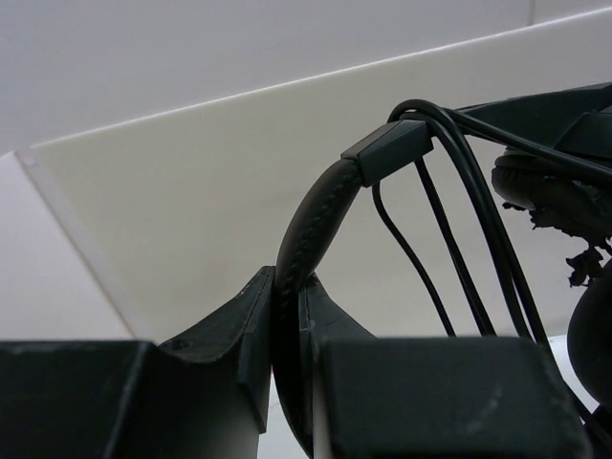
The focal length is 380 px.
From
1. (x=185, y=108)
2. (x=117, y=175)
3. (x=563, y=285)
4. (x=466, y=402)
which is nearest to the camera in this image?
(x=466, y=402)

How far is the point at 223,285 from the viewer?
637mm

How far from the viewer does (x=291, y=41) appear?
1.442ft

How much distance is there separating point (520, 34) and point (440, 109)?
1.389 feet

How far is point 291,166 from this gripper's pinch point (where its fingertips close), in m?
0.381

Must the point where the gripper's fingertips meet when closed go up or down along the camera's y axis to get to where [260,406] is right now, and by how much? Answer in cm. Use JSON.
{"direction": "down", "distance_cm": 2.8}

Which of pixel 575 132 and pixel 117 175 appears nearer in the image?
pixel 575 132

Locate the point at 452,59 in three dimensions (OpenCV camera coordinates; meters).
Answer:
(0.172, -0.209, 0.443)

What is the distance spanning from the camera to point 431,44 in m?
0.441

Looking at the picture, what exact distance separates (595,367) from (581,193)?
0.085 m

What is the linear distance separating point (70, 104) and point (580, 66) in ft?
2.090

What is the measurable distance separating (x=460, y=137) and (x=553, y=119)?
0.031 m

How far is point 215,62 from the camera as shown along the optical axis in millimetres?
451

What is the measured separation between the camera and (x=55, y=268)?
552 millimetres

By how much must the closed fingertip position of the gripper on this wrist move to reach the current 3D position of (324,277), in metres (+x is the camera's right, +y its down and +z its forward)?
(0.033, 0.055, 0.477)

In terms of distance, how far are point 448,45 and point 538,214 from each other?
0.390 m

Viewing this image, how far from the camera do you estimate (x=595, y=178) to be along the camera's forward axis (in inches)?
4.26

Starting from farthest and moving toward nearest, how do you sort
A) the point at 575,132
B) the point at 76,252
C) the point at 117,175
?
the point at 76,252 → the point at 117,175 → the point at 575,132

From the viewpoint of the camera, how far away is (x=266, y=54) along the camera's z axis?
44.6cm

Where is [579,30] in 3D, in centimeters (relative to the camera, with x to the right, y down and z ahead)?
(31.3, -23.6, 42.7)

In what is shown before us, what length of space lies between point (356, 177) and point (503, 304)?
2.188 ft

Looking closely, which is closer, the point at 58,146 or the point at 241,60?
the point at 241,60

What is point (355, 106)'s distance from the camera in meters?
0.471

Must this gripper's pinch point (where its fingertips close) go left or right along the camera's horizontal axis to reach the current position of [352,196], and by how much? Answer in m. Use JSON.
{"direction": "right", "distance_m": 0.020}

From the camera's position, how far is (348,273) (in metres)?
0.622

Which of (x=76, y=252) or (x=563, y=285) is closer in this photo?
(x=76, y=252)

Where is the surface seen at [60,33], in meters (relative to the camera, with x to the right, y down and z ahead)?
(-0.292, -0.237, 0.436)
